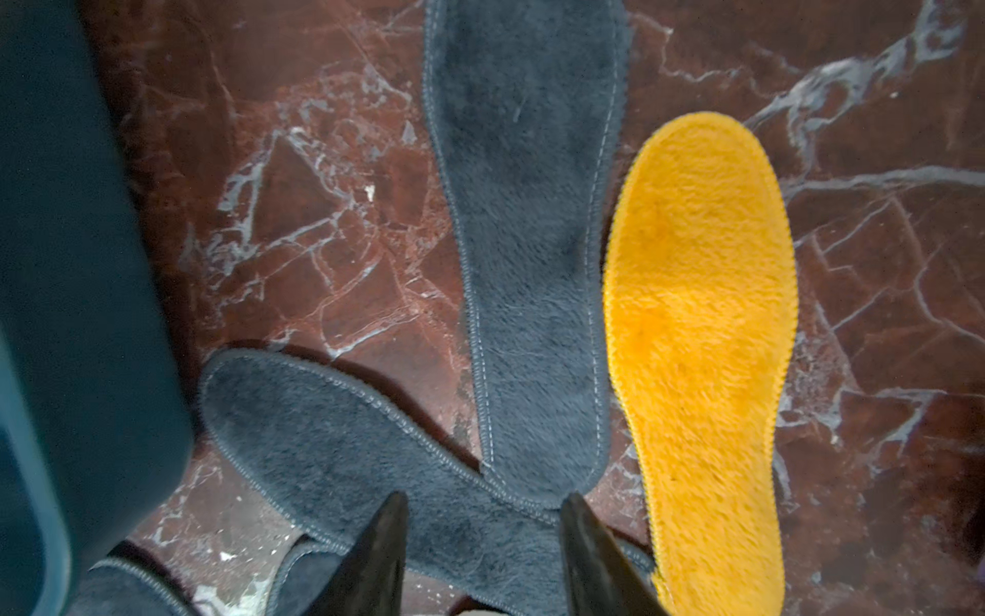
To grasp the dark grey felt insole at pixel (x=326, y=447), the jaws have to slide left.
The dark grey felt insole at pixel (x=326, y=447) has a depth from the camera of 172 millimetres.
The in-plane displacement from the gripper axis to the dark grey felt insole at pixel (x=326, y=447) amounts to 78 millimetres left and 46 millimetres down.
